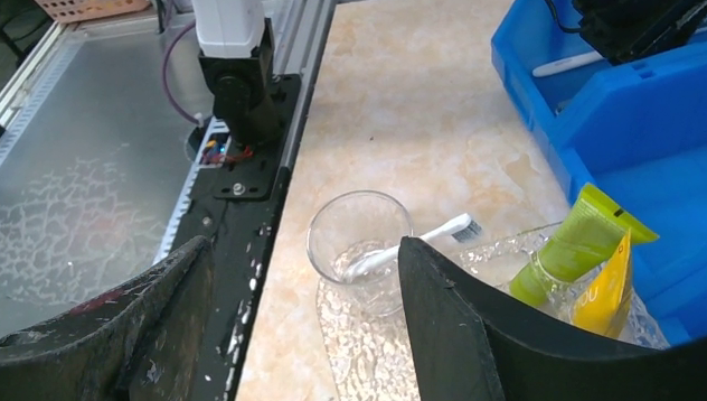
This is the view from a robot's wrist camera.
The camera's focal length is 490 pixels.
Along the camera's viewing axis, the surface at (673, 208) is 427mm out.
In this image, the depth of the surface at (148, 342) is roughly 88mm.
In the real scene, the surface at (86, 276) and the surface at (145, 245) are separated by 74mm, point to point.
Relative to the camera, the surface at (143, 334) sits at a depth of 85mm.
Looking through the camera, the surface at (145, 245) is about 532mm away.
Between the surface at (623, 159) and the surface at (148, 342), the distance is 455mm.
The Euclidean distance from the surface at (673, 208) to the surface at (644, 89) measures 116mm.
